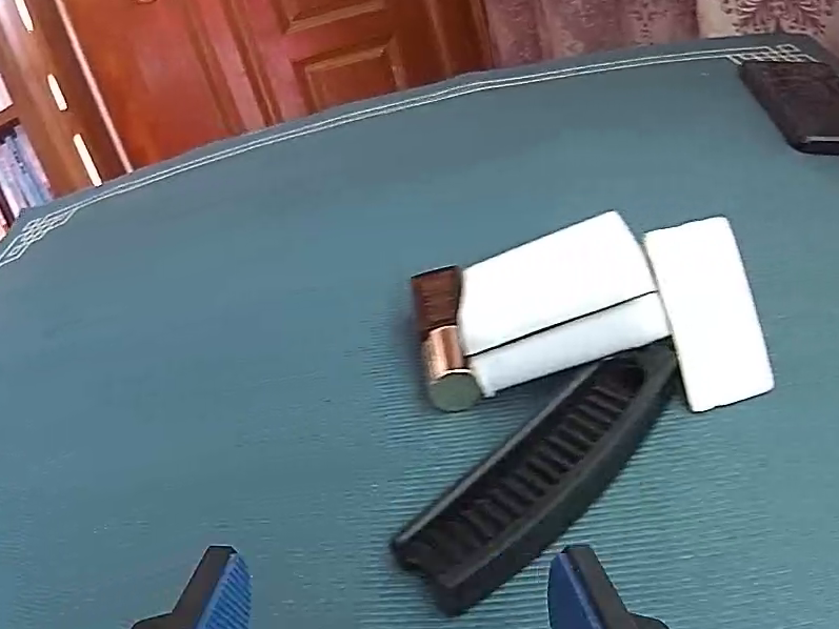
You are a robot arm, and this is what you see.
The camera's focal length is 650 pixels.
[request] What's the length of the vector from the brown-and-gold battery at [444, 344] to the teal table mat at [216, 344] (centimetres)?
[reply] 12.2
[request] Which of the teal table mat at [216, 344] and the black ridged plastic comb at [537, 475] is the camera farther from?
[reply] teal table mat
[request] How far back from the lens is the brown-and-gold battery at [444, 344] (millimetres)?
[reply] 213
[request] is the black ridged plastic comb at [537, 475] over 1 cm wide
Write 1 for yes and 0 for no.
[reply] 1
